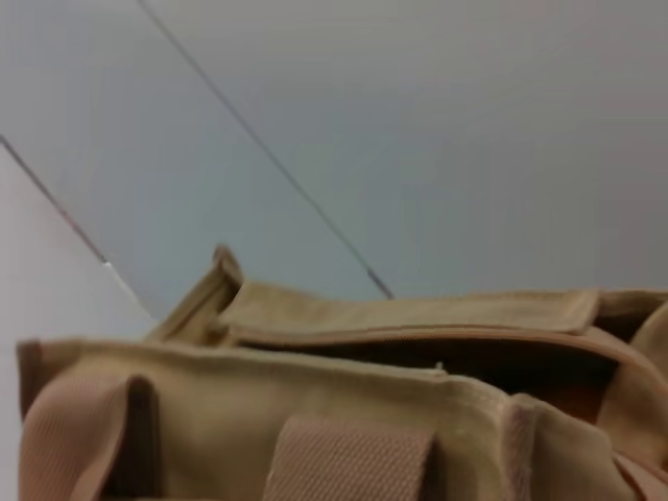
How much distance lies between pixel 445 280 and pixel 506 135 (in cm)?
15.3

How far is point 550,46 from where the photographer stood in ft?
1.446

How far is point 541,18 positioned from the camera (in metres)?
0.436

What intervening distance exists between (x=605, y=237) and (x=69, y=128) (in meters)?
0.668

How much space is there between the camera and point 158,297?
0.900 metres

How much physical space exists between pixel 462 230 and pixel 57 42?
0.539m

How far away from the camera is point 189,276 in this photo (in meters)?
0.825

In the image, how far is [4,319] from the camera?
831 millimetres

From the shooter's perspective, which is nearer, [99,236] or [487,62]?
[487,62]

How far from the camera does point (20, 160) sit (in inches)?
36.84

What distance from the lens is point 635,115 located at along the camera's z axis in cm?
43.0

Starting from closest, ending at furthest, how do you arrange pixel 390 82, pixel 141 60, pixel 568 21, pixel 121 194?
pixel 568 21
pixel 390 82
pixel 141 60
pixel 121 194

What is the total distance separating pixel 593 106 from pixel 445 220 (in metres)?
0.157

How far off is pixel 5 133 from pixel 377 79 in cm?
65.3

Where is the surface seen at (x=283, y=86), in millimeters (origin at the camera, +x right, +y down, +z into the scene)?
(-54, -155, 589)

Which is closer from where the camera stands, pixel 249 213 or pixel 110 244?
pixel 249 213

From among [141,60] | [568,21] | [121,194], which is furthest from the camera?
[121,194]

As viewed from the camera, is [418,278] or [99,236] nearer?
[418,278]

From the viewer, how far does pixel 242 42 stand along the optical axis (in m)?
0.594

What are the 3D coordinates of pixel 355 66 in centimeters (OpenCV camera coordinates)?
(1.2, -15.7, 53.6)

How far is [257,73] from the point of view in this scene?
0.601 m

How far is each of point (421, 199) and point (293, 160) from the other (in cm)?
14.2

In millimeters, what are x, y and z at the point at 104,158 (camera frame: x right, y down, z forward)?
(-301, -120, 811)
